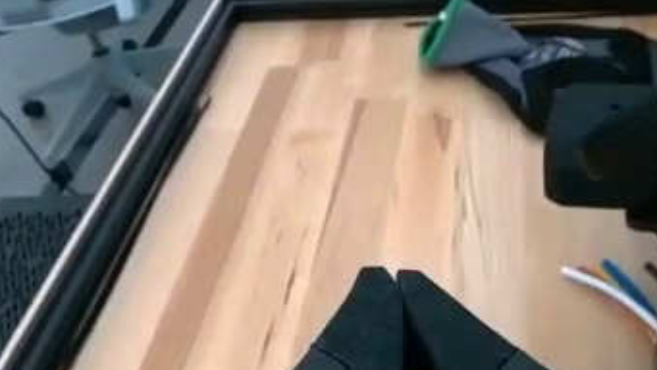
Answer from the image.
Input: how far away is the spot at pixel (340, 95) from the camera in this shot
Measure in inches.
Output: 20.6 inches
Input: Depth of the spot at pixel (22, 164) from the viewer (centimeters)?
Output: 193.9 centimeters
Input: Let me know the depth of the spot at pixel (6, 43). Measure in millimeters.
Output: 2462 millimeters
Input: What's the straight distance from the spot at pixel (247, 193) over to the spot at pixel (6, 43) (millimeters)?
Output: 2399 millimeters
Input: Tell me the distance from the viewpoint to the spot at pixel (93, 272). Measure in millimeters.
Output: 412 millimeters
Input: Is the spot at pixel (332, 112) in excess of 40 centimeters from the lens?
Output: yes
